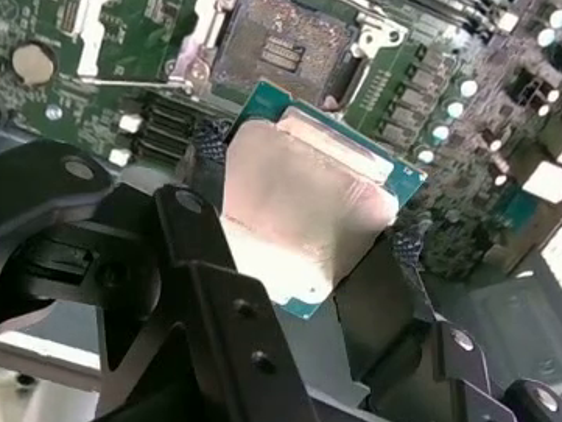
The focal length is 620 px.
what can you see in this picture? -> a black gripper, a processor chip with a shiny metal top, and a circuit board with an open socket and lots of small parts.
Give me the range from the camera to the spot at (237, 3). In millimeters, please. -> 294
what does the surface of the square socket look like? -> it has a speckled, grainy look with a small patch of tiny parts in the middle.
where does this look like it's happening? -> over a computer motherboard
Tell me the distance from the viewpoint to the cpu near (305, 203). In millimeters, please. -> 147
